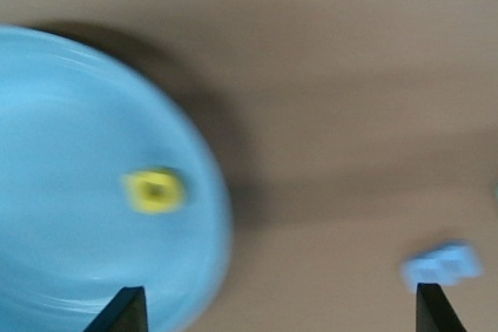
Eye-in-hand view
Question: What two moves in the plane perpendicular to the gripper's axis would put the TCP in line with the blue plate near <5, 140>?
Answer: 0.155 meters left, 0.045 meters up

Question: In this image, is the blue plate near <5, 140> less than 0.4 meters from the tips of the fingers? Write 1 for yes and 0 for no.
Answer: 1

